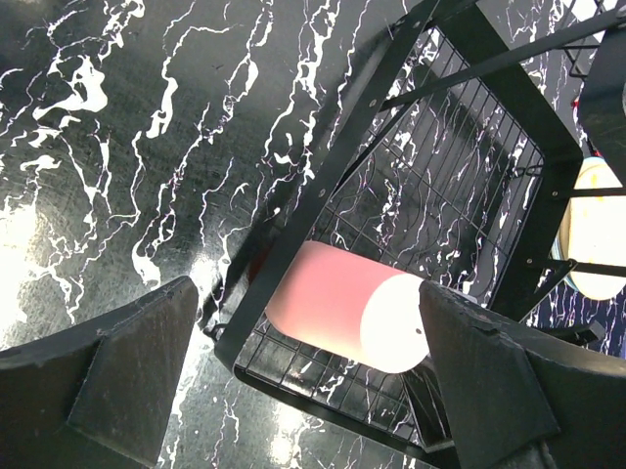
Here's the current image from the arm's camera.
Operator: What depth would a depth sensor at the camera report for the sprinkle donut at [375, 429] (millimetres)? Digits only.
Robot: can't see any sprinkle donut
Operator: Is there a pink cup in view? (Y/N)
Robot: Y
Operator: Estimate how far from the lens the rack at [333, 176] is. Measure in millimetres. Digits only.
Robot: 310
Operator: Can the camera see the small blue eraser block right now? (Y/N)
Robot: N
